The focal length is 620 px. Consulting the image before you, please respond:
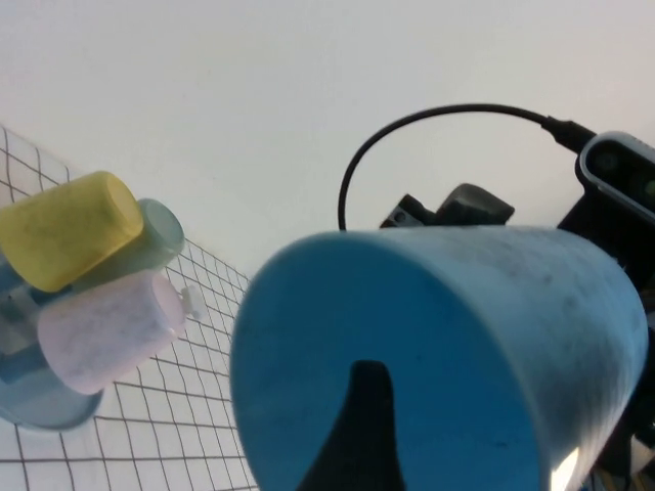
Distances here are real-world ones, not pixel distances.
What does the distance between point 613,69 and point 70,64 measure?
2.276ft

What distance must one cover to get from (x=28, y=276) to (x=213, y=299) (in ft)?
1.489

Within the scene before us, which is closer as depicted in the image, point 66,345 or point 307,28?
point 66,345

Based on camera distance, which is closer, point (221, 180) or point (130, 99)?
point (130, 99)

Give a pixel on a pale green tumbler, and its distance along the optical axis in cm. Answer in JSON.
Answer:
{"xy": [155, 230], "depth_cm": 47.0}

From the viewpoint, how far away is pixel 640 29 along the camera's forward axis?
80.7 centimetres

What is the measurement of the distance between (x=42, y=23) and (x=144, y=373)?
1.166 ft

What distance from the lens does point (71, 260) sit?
1.452 feet

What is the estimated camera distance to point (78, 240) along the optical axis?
436mm

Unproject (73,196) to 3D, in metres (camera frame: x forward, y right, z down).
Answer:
(0.435, -0.175, -0.040)

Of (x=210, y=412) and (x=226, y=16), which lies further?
(x=210, y=412)

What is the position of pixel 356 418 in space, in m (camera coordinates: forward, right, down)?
(0.089, 0.005, 0.024)

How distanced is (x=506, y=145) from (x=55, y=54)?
1.974 feet

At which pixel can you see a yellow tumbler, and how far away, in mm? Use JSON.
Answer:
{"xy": [67, 228], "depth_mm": 433}

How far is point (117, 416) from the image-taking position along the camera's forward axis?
0.587 metres

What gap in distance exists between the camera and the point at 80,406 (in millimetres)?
506

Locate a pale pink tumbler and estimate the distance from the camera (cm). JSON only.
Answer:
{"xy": [107, 327], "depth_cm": 42.2}

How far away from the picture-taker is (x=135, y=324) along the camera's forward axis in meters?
0.424

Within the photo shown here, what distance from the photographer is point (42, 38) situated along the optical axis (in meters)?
0.562

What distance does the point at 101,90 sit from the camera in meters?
0.628
